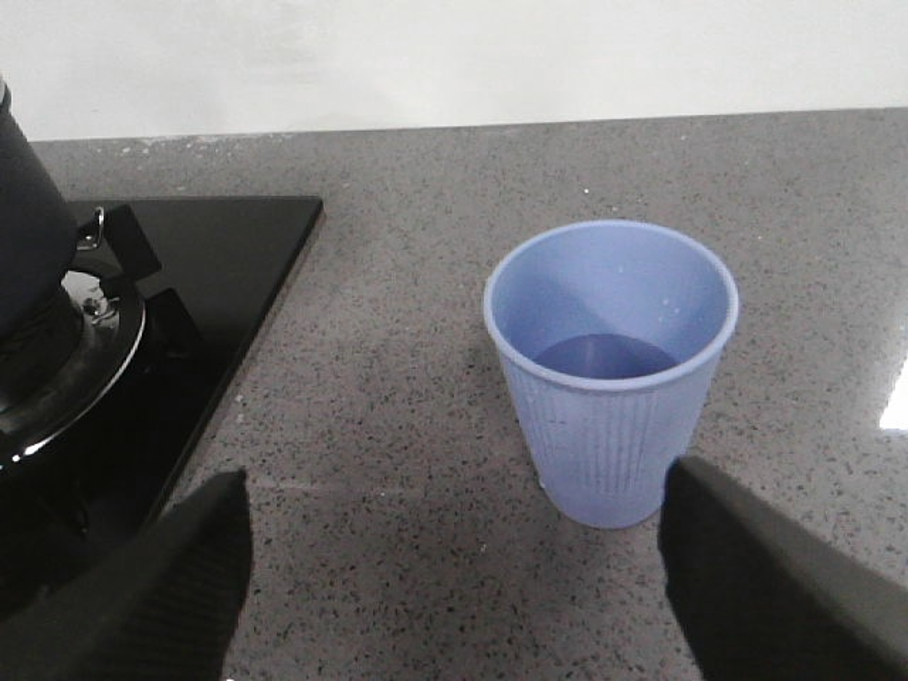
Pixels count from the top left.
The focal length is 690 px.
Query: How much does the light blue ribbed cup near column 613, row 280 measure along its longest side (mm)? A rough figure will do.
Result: 110
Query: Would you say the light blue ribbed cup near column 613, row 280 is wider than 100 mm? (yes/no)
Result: No
